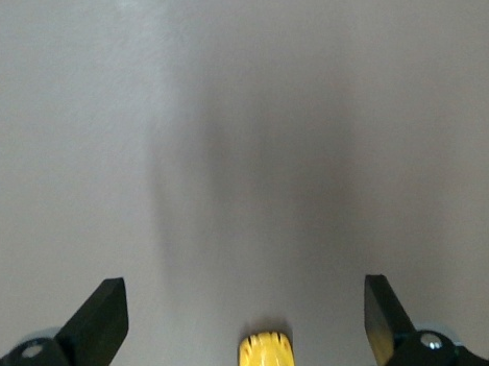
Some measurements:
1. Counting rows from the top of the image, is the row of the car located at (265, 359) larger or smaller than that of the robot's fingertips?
larger
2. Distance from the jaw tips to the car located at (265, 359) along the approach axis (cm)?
13.8 cm
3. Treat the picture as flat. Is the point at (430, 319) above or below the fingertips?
below
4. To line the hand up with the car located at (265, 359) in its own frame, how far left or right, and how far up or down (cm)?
right 0.5 cm, down 13.4 cm
